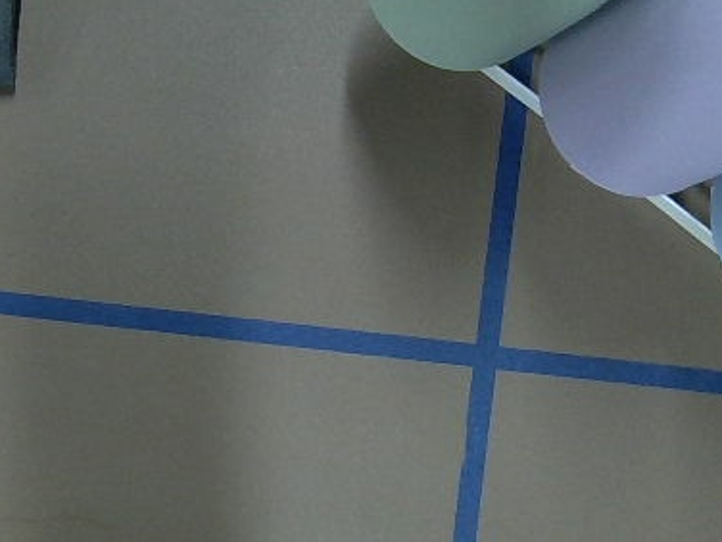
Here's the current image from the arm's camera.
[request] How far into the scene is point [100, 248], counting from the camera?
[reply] About 0.377 meters
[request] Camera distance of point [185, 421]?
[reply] About 0.376 meters
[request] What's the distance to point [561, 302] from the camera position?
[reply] About 0.386 meters
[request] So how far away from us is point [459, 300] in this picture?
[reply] About 0.384 meters
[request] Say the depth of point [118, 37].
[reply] About 0.381 meters
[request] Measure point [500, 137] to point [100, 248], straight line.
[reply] About 0.178 meters
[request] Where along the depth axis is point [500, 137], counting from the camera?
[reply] About 0.388 meters
